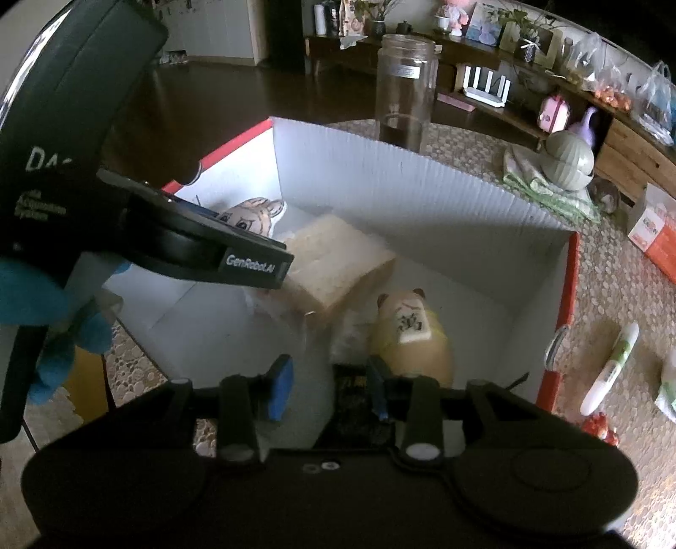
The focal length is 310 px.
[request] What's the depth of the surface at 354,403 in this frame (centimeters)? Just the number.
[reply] 18.7
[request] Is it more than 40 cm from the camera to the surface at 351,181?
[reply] no
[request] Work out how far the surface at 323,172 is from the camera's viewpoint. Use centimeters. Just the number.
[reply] 27.8
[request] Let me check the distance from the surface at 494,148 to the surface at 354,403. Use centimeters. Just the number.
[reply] 46.0
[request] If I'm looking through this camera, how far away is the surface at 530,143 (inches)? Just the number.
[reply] 52.2
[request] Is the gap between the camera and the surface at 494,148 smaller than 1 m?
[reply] yes
